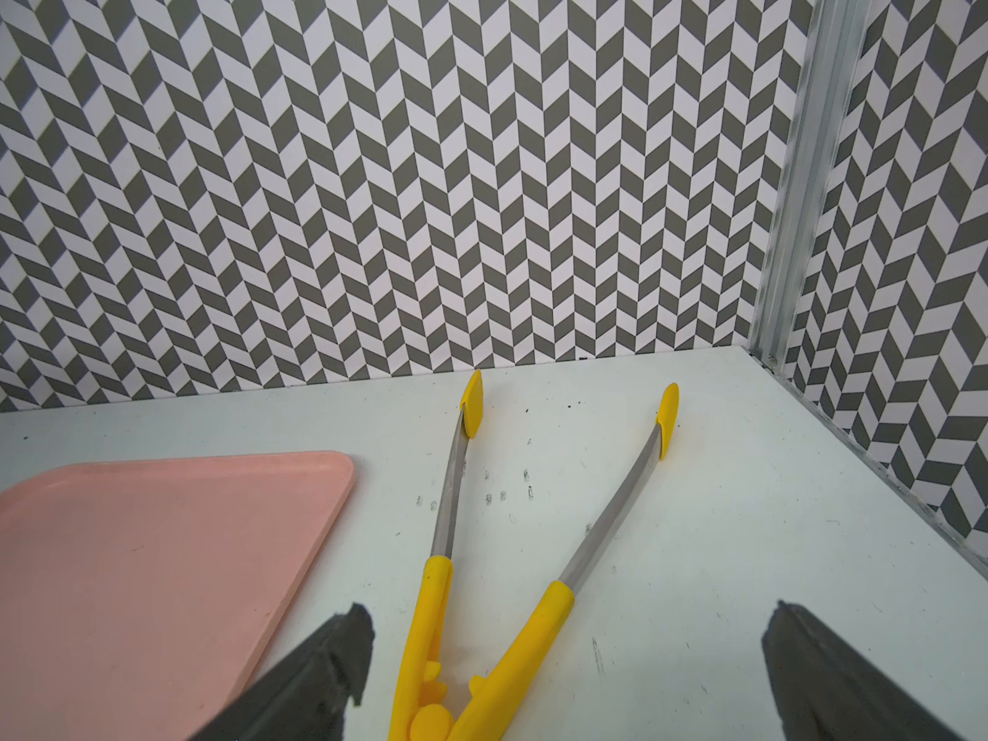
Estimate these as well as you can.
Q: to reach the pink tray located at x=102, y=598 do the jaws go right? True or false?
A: false
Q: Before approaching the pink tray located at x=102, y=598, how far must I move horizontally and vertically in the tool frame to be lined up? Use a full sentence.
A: The in-plane displacement from the gripper axis to the pink tray located at x=102, y=598 amounts to 26.4 cm left and 13.1 cm down.
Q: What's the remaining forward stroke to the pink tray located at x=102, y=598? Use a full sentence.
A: The forward distance from the fingertips along the approach axis to the pink tray located at x=102, y=598 is 10.6 cm.
